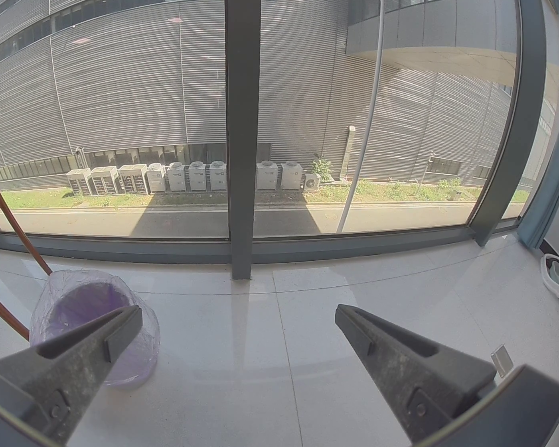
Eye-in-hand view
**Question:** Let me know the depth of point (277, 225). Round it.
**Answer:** 79cm

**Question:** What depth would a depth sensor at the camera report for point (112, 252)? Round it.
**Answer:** 63cm

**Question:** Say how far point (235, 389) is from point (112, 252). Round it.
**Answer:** 65cm

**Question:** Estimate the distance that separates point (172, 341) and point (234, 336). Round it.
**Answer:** 17cm

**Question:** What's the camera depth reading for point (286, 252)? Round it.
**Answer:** 78cm

